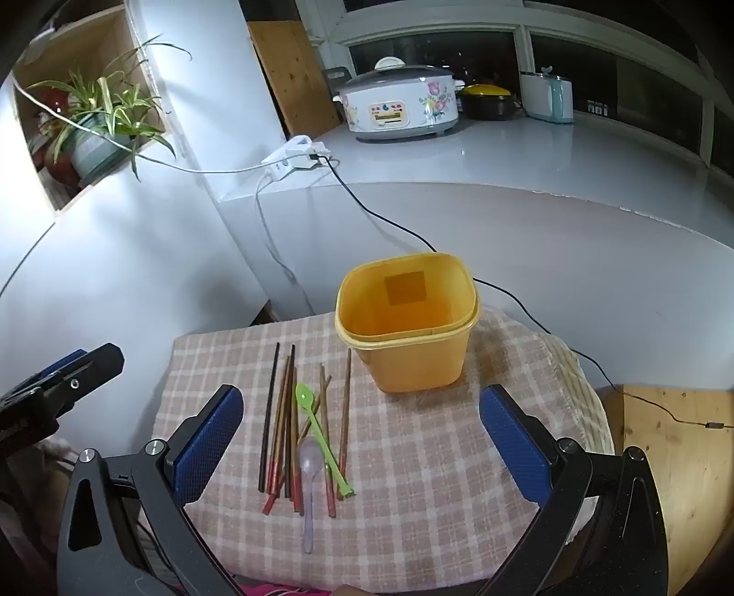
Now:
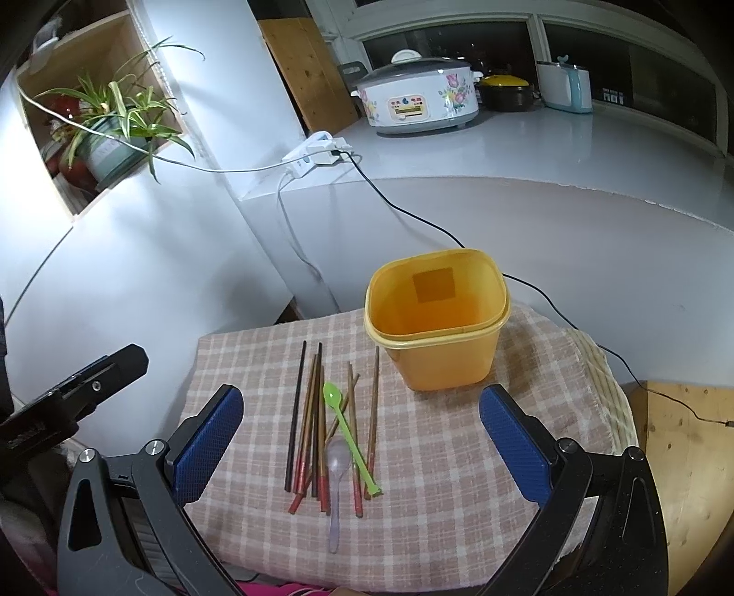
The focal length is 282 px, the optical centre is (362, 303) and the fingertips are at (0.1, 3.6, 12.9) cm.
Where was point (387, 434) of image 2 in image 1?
[359, 435]
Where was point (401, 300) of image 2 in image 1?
[372, 302]
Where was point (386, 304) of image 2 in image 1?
[357, 305]
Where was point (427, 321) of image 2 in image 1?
[398, 322]
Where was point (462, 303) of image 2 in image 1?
[433, 305]
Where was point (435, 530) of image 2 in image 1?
[409, 530]
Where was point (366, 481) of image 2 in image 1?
[338, 482]
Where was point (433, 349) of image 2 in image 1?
[403, 350]
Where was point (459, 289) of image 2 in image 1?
[430, 292]
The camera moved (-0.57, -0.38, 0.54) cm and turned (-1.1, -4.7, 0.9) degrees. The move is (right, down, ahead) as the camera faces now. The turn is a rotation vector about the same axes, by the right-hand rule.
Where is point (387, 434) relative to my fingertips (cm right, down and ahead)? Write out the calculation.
In image 1: (359, 435)
Lens distortion: small
Without the rotation = (359, 435) rotated by (1.1, 4.7, -0.9) degrees = (384, 429)
Shift in y = 429 − 434 = -5 px, too small to triangulate
Depth ≈ 31.7 cm
Right of the camera ≈ 3.1 cm
Down from the camera ≈ 16.0 cm
From the fingertips = (right, down, depth) − fingertips = (3.1, 16.0, 31.7) − (0.1, 3.6, 12.9) = (3.0, 12.4, 18.8) cm
Is that point where the fingertips would close? no
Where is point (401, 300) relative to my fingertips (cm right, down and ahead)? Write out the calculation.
In image 1: (372, 302)
Lens distortion: small
Without the rotation = (372, 302) rotated by (1.1, 4.7, -0.9) degrees = (395, 296)
Shift in x = 395 − 401 = -6 px, too small to triangulate
Depth ≈ 34.0 cm
Right of the camera = (x − centre x) × depth / focal length = (401 − 362) × 34.0 / 282 = 4.7 cm
Down from the camera = (y − centre y) × depth / focal length = (300 − 303) × 34.0 / 282 = -0.4 cm
From the fingertips = (right, down, depth) − fingertips = (4.7, -0.4, 34.0) − (0.1, 3.6, 12.9) = (4.6, -4.0, 21.1) cm
Is that point where the fingertips would close? no
